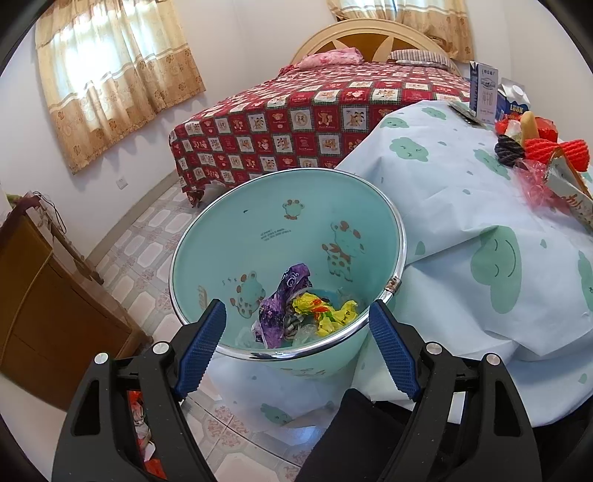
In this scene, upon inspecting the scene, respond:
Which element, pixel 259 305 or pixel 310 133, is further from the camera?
pixel 310 133

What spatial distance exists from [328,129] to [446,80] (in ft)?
2.482

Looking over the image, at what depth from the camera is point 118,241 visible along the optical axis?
151.4 centimetres

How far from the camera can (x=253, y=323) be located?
33.4 cm

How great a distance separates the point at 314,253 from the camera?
35.5 cm

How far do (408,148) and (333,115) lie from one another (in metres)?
0.514

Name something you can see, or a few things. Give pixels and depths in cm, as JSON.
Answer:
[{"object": "bed", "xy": [326, 111], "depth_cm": 65.3}, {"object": "purple wrapper", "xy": [285, 297], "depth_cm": 34.8}, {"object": "bin", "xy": [259, 230], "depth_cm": 31.8}, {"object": "yellow wrapper", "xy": [322, 312], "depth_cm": 31.5}]

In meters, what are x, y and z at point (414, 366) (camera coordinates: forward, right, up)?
(0.064, 0.041, -0.043)

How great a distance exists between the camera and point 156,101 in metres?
1.414

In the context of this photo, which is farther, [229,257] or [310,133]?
[310,133]

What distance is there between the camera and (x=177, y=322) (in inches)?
34.08

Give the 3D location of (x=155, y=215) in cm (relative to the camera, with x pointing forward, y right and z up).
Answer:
(160.7, -116.0, 23.0)

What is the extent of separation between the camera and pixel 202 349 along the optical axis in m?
0.080

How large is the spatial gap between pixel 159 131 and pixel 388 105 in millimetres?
2016

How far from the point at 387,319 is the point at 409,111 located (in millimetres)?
407

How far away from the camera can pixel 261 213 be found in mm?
306

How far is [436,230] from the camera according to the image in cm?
16.2

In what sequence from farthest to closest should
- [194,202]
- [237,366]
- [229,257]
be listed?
1. [194,202]
2. [237,366]
3. [229,257]
